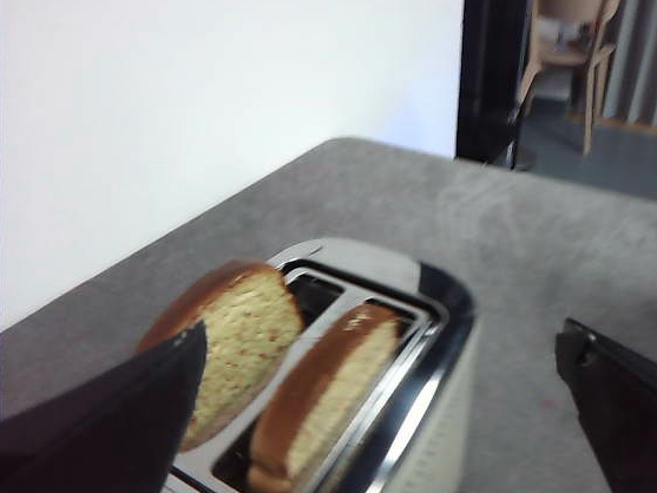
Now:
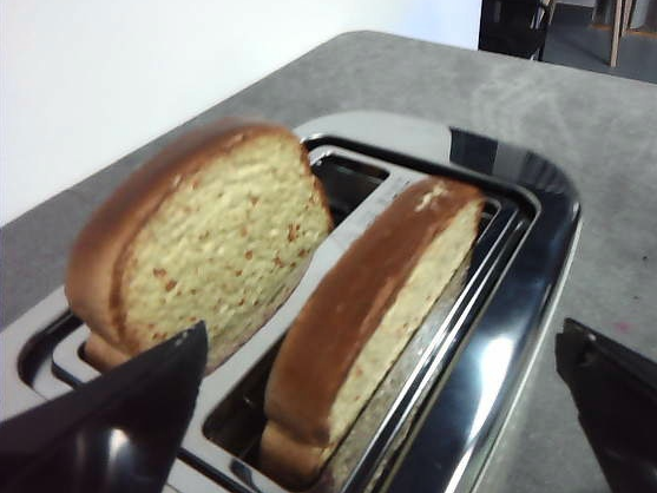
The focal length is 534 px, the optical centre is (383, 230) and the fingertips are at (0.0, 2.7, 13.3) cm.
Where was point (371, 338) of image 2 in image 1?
[312, 413]
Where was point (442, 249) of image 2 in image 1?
[364, 353]
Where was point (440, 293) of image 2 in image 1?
[367, 380]
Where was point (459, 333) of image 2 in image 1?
[382, 405]
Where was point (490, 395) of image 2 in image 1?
[398, 446]
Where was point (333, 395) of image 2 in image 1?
[289, 446]
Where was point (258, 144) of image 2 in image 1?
[252, 279]
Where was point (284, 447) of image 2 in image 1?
[261, 480]
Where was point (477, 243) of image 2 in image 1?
[399, 343]
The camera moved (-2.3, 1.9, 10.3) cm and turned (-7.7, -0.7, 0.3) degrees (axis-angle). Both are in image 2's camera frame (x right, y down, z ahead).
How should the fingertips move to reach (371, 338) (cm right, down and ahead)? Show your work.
Match in image 1: (312, 413)
Lens distortion: small
Without the rotation = (312, 413) rotated by (7.7, 0.7, -0.3) degrees = (322, 336)
Disparity in x = 322 - 371 = -49 px
Pixels from centre = 322 - 383 = -61 px
Depth = (focal length * move right - pixels from centre * move ahead) / disparity = (534 * (-2.3) - (-61) * 10.3) / (-49) = (-1228.2 - (-628.3)) / (-49) = -599.9 / (-49) = 12.2 cm
Right of the camera = (x - centre x) * depth / focal length = (371 - 383) * 12.2 / 534 = -0.3 cm
Down from the camera = (y - centre y) * depth / focal length = (338 - 230) * 12.2 / 534 = 2.5 cm
From the fingertips = (right, down, depth) - fingertips = (-0.3, 2.5, 12.2) - (0.0, 2.7, 13.3) = (-0.3, -0.2, -1.1) cm
Between the fingers? yes
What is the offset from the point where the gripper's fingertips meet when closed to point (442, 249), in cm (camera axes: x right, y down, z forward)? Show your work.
Match in image 1: (364, 353)
Lens distortion: small
Without the rotation = (364, 353) rotated by (7.7, 0.7, -0.3) degrees = (371, 279)
Disparity in x = 371 - 442 = -71 px
Pixels from centre = 371 - 383 = -12 px
Depth = (focal length * move right - pixels from centre * move ahead) / disparity = (534 * (-2.3) - (-12) * 10.3) / (-71) = (-1228.2 - (-123.6)) / (-71) = -1104.6 / (-71) = 15.6 cm
Right of the camera = (x - centre x) * depth / focal length = (442 - 383) * 15.6 / 534 = 1.7 cm
Down from the camera = (y - centre y) * depth / focal length = (249 - 230) * 15.6 / 534 = 0.6 cm
From the fingertips = (right, down, depth) - fingertips = (1.7, 0.6, 15.6) - (0.0, 2.7, 13.3) = (1.7, -2.1, 2.3) cm
Between the fingers? no
